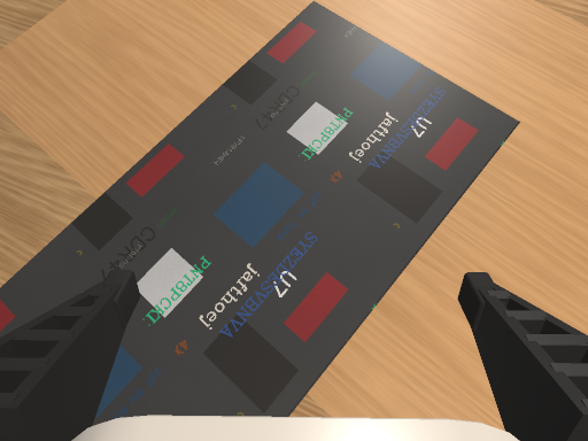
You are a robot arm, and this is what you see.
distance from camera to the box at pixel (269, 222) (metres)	0.181
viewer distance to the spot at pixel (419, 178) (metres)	0.185
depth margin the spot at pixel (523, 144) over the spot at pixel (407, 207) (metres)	0.073
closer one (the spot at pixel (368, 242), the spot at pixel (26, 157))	spot at pixel (368, 242)
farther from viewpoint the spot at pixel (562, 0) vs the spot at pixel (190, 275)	spot at pixel (562, 0)
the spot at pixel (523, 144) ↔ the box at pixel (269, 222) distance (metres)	0.177
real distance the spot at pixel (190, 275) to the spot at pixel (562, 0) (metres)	0.325
